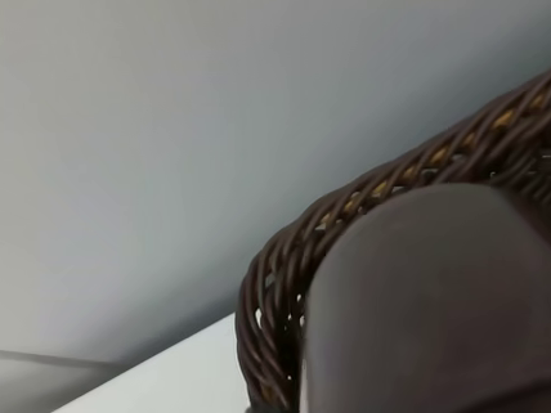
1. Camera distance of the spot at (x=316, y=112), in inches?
11 inches.
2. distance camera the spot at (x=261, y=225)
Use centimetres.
33 centimetres.
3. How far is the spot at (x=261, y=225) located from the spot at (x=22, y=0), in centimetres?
15 centimetres.
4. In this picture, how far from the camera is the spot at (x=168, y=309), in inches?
15 inches.
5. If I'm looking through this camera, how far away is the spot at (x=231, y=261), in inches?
14 inches.
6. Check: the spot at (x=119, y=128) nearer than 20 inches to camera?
Yep.
